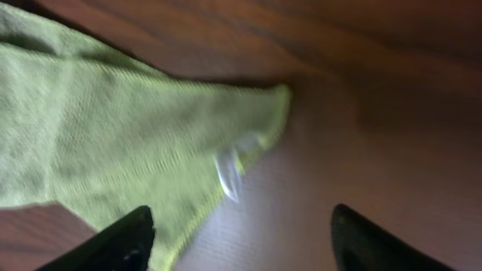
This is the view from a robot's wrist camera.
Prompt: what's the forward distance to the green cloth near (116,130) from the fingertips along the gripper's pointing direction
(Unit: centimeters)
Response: 8.0

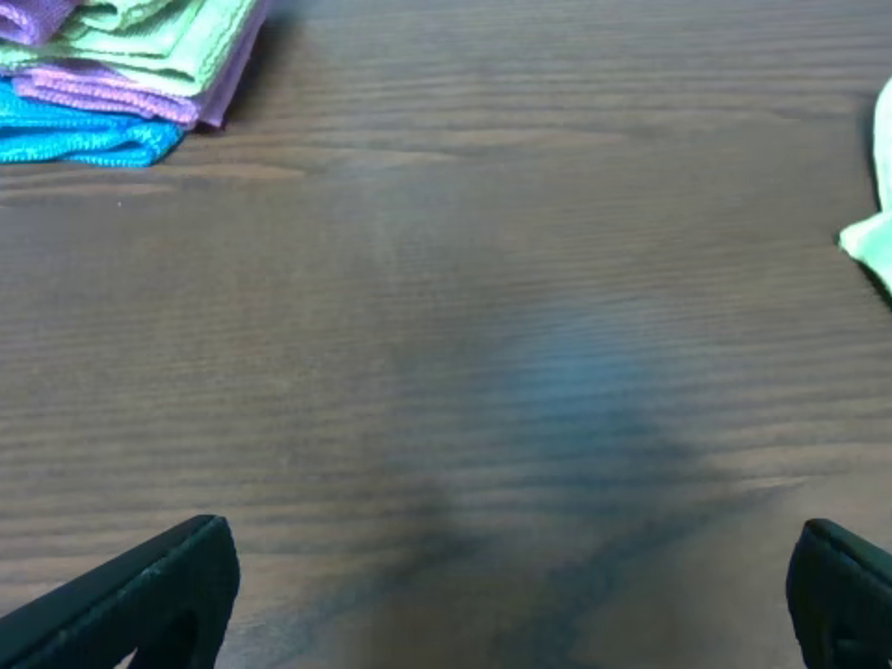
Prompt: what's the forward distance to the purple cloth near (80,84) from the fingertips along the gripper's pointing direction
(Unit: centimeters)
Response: 20.7

